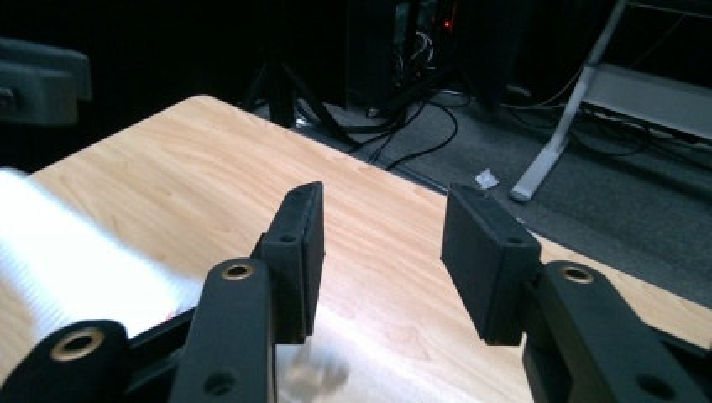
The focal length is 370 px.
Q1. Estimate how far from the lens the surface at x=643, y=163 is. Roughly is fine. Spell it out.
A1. Fifty-seven inches

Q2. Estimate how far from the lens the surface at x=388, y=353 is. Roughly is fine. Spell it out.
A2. Eleven inches

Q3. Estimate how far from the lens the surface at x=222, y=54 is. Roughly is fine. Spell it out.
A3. Fifty-three inches

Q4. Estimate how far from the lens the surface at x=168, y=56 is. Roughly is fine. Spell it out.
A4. Forty-seven inches

